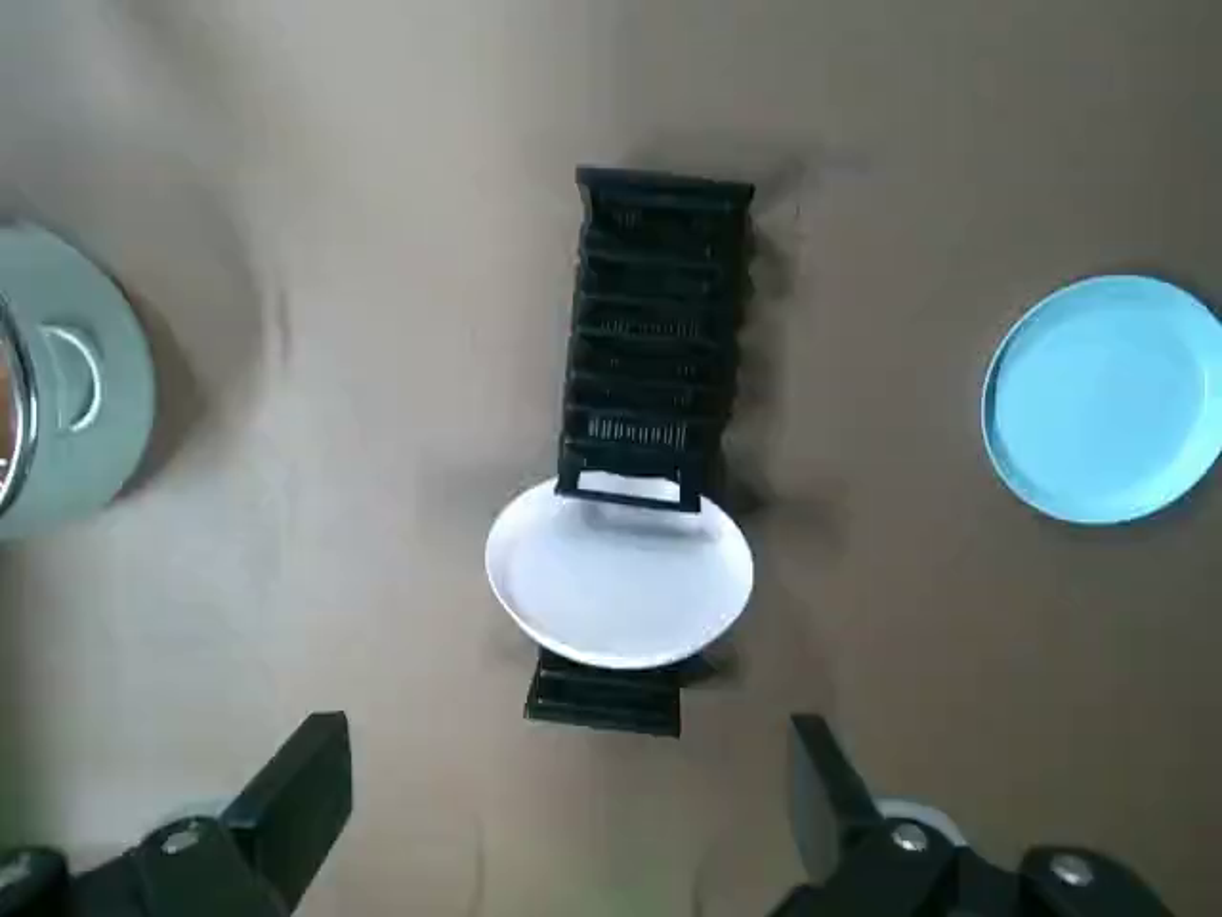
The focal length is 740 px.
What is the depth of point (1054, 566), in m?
0.59
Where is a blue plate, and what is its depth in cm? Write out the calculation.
Location: (1100, 402)
Edges: (1101, 277), (1101, 522)
Size in pixels = 522 - 277 = 245 px
Real size ≈ 18.6 cm
Distance = focal length · real size / size in pixels = 740 · 18.6 / 245 = 56.2 cm
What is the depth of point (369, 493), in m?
0.61
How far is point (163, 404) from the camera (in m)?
0.61
